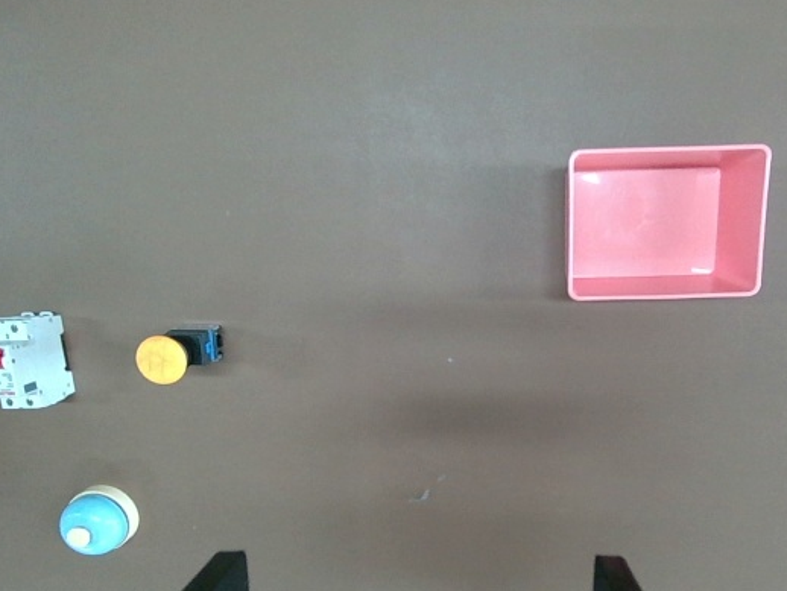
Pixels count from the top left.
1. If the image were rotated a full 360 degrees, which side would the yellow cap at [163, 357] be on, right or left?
Left.
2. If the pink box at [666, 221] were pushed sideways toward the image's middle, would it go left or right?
Left.
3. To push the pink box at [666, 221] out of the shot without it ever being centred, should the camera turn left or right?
Left.
